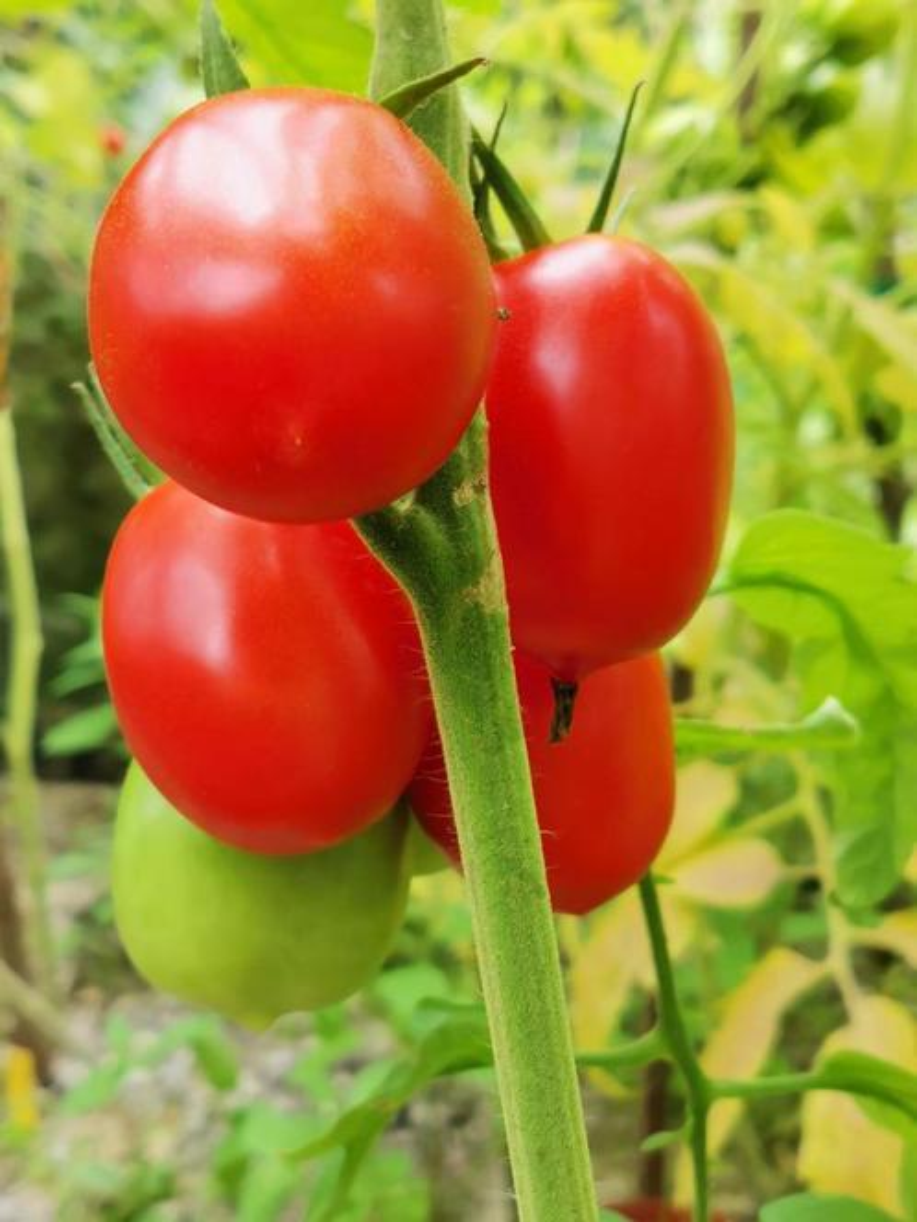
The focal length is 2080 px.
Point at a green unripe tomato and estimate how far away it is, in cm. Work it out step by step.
Position in the image: (253, 911)
Opposite edges: (113, 889), (393, 933)
Size in pixels = sqrt((393 - 113)**2 + (933 - 889)**2) = 283 px
Physical size ~ 4.9 cm
Distance from the camera = focal length * physical size / size in pixels = 2080 * 4.9 / 283 = 36.0 cm
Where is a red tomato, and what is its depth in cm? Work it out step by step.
Position in the image: (606, 449)
Opposite edges: (603, 240), (606, 663)
Size in pixels = sqrt((606 - 603)**2 + (663 - 240)**2) = 423 px
Physical size ~ 6.2 cm
Distance from the camera = focal length * physical size / size in pixels = 2080 * 6.2 / 423 = 30.5 cm
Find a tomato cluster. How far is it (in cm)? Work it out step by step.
Position in the image: (273, 589)
Opposite edges: (339, 994), (398, 126)
Size in pixels = sqrt((398 - 339)**2 + (994 - 126)**2) = 870 px
Physical size ~ 12.8 cm
Distance from the camera = focal length * physical size / size in pixels = 2080 * 12.8 / 870 = 30.6 cm
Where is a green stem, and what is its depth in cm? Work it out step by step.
Position in the image: (492, 823)
Opposite edges: (475, 420), (564, 1221)
Size in pixels = sqrt((564 - 475)**2 + (1221 - 420)**2) = 806 px
Physical size ~ 11.0 cm
Distance from the camera = focal length * physical size / size in pixels = 2080 * 11.0 / 806 = 28.4 cm
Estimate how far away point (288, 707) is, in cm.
32.6
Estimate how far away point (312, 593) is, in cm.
32.8
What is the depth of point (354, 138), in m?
0.26
